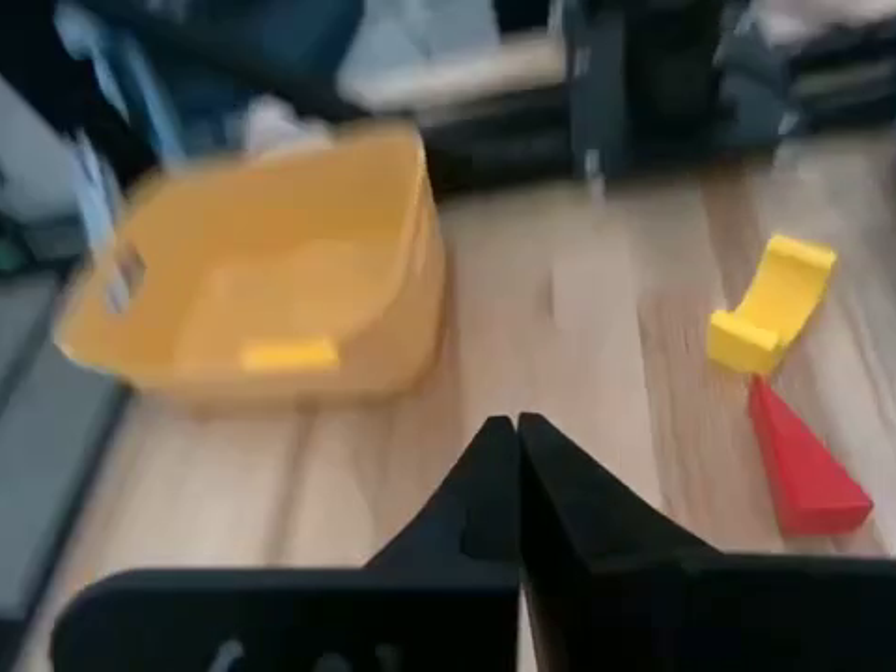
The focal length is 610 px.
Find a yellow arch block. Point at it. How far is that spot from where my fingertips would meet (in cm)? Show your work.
Where the fingertips would meet: at (505, 443), depth ≈ 10.9 cm
Yellow arch block: at (751, 333), depth ≈ 26.1 cm
Ahead = object depth − fingertip depth = 26.1 − 10.9 = 15.2 cm
Right of the fingertips ≈ 12.1 cm
Down from the fingertips ≈ -2.2 cm
Distance = √(ahead² + right² + down²) = √(15.2² + 12.1² + (-2.2)²) = 19.6 cm
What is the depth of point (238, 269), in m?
0.426
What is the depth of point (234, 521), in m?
0.320
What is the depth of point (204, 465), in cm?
34.8
